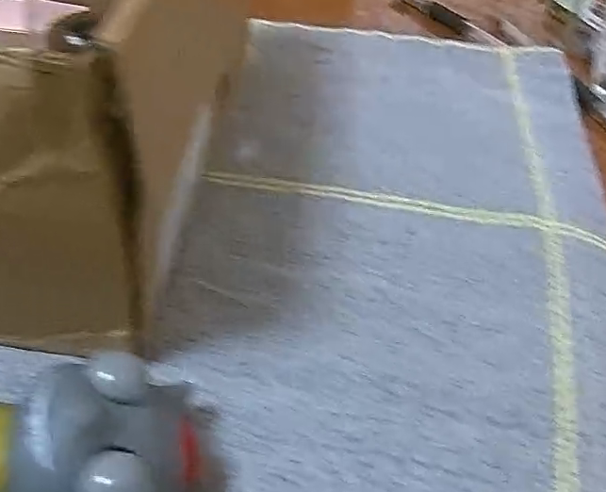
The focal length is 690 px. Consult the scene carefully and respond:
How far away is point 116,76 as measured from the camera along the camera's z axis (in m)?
0.143

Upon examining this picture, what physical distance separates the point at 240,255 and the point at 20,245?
0.090 metres

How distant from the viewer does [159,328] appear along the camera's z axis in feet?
0.711

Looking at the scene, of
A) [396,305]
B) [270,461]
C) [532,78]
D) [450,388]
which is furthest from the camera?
[532,78]

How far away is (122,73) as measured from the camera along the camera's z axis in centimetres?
14.4

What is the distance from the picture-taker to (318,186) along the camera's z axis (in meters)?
0.279

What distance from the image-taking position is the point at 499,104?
343 mm

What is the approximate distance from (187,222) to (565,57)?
0.288 metres

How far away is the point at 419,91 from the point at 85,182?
0.227m

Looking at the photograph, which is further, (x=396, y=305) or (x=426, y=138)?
(x=426, y=138)

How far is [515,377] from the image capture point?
21.3 cm

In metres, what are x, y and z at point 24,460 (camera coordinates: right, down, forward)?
(-0.060, 0.046, 0.139)

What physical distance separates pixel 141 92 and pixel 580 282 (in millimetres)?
173

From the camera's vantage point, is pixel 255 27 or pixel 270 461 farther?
pixel 255 27

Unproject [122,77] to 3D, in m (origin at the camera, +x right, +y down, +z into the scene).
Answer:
(-0.037, -0.037, 0.143)

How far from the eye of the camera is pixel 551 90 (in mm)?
360

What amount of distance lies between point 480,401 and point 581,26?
30.6 centimetres

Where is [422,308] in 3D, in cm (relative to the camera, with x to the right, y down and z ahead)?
(4.0, 2.0, 23.2)

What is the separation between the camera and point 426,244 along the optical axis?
257 millimetres

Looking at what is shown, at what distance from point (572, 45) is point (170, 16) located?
0.332 m

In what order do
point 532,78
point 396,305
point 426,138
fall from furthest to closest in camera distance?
point 532,78, point 426,138, point 396,305

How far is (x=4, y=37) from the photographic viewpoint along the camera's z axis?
30.9cm

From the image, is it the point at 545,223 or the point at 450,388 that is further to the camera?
the point at 545,223
